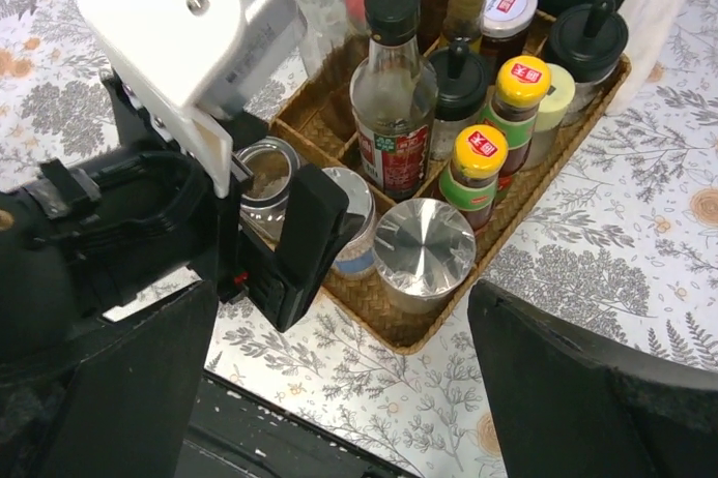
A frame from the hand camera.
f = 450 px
tool tip to the yellow bottle cap at pixel column 479, row 144 along axis: 5.5 inches
the wicker tray at pixel column 314, row 125 lateral side relative to the gripper: Left
fingers to the wicker tray at pixel column 314, row 125 forward along the tool axis: 13.4 inches
